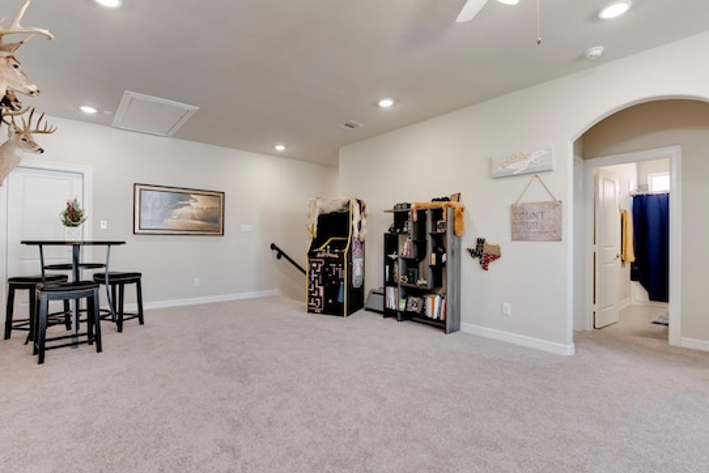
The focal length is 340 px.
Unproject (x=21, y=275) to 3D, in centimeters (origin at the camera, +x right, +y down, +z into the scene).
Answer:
(-405, 47, 394)

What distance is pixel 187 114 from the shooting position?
13.3 feet

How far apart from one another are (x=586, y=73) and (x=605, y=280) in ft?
8.53

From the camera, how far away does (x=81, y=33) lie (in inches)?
95.7

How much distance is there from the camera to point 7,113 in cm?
255

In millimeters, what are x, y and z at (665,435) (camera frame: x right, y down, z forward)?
(1654, 1069, 1941)

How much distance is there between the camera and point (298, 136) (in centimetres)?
508

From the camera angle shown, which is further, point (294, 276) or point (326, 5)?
point (294, 276)

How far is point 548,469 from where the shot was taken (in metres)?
1.61

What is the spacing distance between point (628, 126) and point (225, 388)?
4.78 meters

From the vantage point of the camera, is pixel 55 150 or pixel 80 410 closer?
pixel 80 410

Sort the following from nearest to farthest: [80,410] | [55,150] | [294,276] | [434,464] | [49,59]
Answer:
1. [434,464]
2. [80,410]
3. [49,59]
4. [55,150]
5. [294,276]

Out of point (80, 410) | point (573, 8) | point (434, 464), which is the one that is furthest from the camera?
point (573, 8)

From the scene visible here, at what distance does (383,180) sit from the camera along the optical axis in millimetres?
4951

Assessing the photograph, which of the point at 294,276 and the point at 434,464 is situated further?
the point at 294,276

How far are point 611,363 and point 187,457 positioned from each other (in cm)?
331

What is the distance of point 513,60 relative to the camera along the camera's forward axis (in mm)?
2999

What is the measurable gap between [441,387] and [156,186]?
183 inches

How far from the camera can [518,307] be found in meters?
3.58

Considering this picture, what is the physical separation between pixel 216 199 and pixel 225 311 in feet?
6.20

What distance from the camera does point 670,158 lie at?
3719mm

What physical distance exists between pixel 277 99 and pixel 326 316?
8.95 ft

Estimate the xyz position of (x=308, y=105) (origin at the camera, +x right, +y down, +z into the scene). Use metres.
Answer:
(-0.54, -1.49, 3.90)
